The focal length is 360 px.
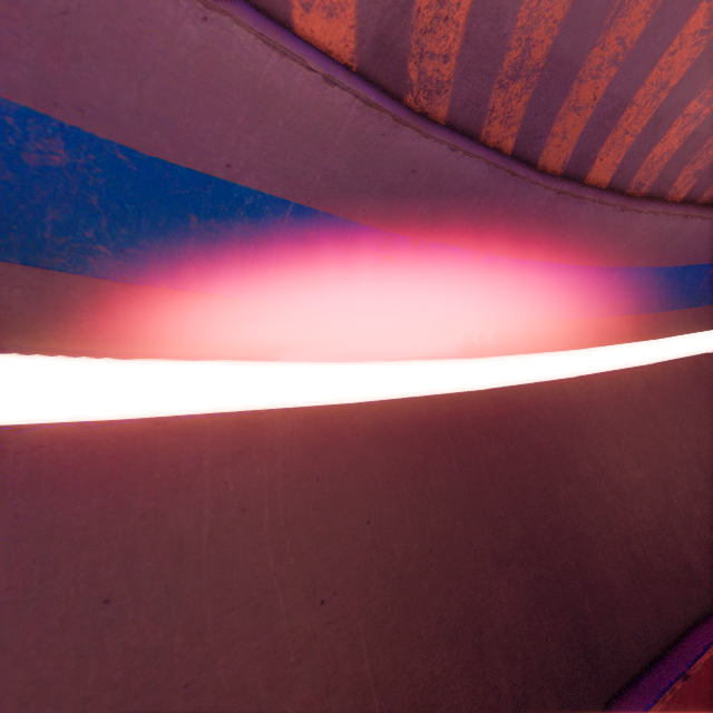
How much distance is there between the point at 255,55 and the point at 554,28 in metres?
4.64

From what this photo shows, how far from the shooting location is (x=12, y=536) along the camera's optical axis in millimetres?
3436

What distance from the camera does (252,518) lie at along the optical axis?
15.8ft

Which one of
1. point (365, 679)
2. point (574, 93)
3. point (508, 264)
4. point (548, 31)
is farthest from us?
point (508, 264)

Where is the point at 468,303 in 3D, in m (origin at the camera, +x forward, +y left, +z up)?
(8.36, -2.63, 1.24)

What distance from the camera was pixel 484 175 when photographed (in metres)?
6.52

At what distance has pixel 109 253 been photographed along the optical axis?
4.30 metres

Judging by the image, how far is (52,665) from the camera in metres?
3.28

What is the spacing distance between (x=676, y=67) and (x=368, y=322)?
24.1 feet

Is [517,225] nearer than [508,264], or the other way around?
[517,225]

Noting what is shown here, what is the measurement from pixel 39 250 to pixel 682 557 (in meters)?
14.4

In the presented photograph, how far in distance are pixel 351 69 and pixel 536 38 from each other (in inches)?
119

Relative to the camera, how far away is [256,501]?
16.2 ft

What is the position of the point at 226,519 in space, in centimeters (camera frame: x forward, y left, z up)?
(464, 169, -212)

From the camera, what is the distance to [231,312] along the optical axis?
207 inches

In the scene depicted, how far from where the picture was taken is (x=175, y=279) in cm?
480

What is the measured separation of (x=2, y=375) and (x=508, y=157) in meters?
8.59

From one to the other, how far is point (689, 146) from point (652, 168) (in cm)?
81

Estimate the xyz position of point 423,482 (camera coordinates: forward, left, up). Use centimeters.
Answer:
(672, -127, -238)

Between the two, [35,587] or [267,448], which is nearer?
[35,587]

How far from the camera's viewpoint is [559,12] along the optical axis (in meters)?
5.23

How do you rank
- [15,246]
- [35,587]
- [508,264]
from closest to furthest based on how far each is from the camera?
[35,587]
[15,246]
[508,264]

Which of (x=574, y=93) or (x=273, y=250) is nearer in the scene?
(x=273, y=250)
